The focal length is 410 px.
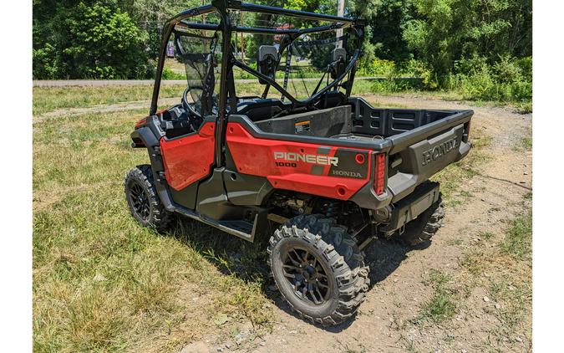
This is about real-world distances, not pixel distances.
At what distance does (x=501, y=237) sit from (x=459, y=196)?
1.16m

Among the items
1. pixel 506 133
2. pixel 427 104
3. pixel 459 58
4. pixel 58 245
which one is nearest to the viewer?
pixel 58 245

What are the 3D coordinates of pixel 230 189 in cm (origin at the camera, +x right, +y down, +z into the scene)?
(-43, 11, 339)

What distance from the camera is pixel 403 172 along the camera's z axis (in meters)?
2.89

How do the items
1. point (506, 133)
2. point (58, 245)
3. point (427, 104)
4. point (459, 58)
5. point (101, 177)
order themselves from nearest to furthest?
point (58, 245)
point (101, 177)
point (506, 133)
point (427, 104)
point (459, 58)

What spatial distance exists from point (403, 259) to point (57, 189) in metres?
4.87

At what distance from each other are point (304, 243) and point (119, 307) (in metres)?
1.53

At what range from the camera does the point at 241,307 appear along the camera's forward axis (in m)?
3.20

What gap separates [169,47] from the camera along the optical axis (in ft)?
12.8

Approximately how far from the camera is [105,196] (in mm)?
5484

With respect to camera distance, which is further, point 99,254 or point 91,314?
point 99,254

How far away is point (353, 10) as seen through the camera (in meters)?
28.3

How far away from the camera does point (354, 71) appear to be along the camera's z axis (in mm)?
4148

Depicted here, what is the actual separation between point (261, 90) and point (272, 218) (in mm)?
1753

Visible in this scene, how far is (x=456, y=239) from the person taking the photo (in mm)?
4215

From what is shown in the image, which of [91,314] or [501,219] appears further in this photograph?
[501,219]

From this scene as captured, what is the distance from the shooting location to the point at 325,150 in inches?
104

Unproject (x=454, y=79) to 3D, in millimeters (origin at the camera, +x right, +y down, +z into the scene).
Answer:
(6699, -3789, 15906)

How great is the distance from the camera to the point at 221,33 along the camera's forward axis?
3146 mm

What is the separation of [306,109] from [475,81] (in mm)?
13466

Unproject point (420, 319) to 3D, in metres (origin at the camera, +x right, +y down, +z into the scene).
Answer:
(1.04, 1.06, 3.05)

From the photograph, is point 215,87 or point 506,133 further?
point 506,133

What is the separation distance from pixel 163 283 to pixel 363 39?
2.97 m
